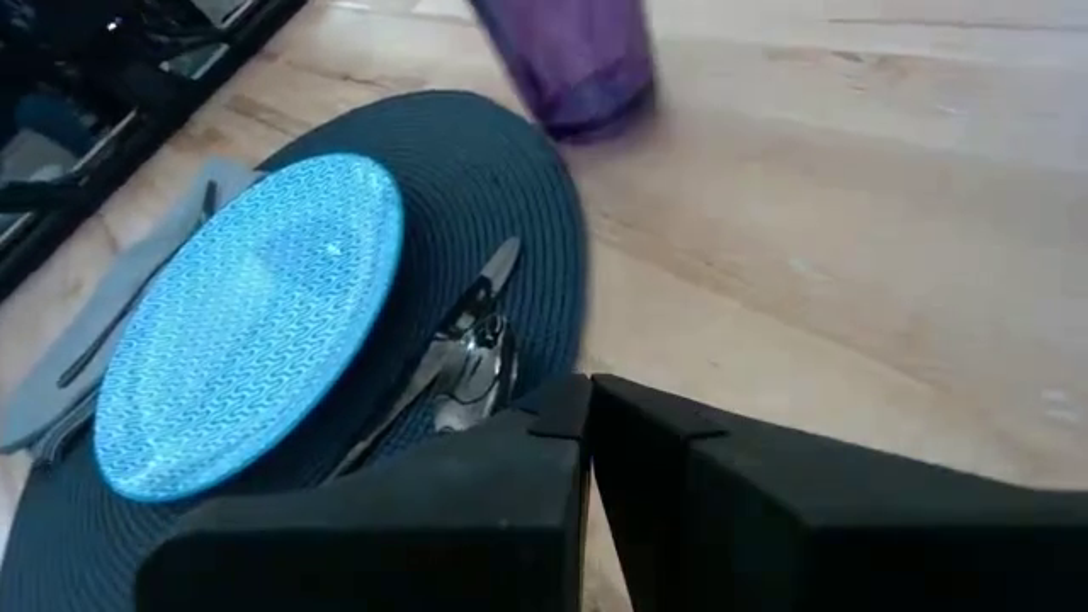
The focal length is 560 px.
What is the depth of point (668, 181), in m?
0.272
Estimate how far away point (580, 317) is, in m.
0.247
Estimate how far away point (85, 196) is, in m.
0.563
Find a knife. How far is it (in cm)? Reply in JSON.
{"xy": [473, 305], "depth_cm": 26.3}
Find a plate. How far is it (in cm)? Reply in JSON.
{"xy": [255, 315], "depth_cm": 32.0}
